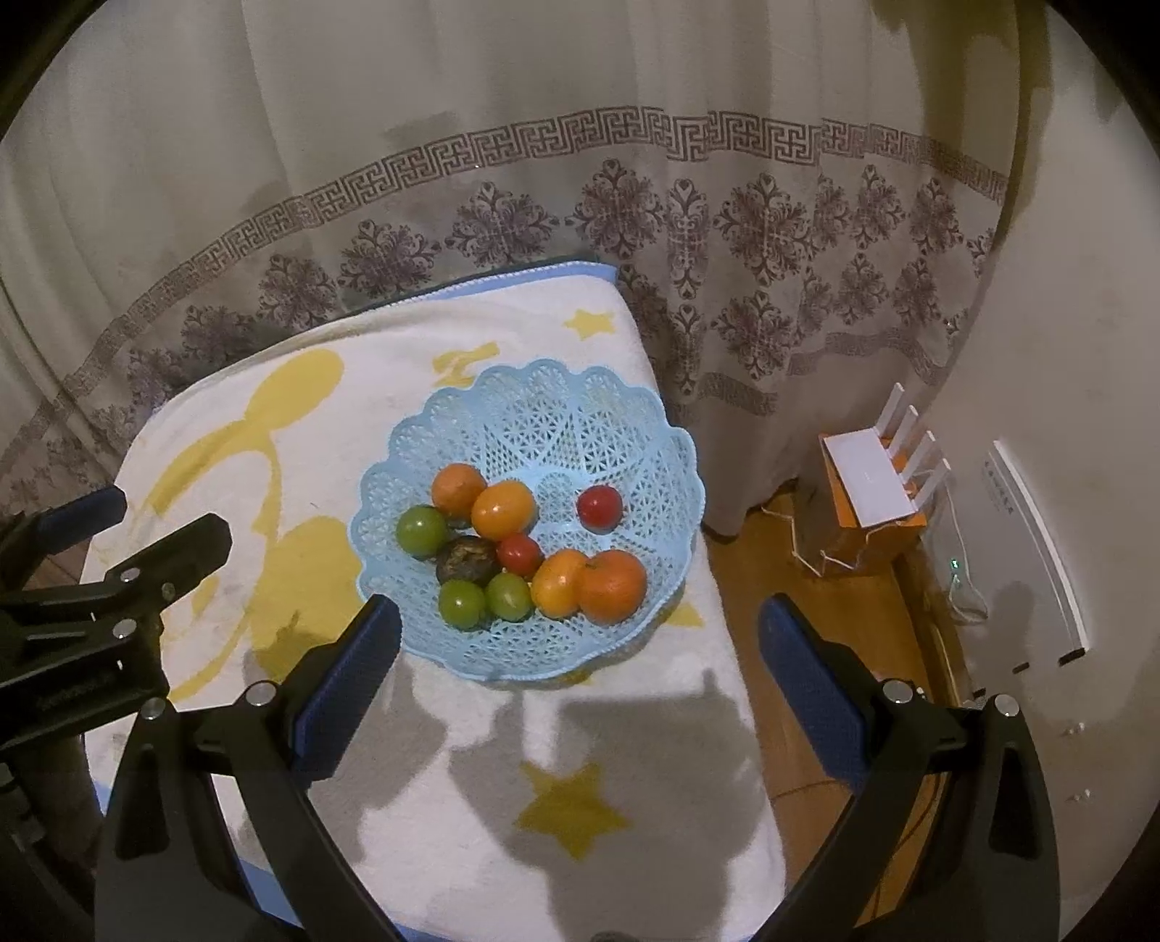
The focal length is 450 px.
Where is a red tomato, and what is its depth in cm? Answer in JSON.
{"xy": [598, 508], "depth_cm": 27.9}
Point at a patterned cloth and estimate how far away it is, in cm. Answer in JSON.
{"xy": [602, 799], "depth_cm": 19.5}
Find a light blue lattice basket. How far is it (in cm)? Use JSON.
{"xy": [557, 430], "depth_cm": 32.6}
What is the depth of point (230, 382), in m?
0.488
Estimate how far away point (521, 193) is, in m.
0.458
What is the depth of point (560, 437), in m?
0.325
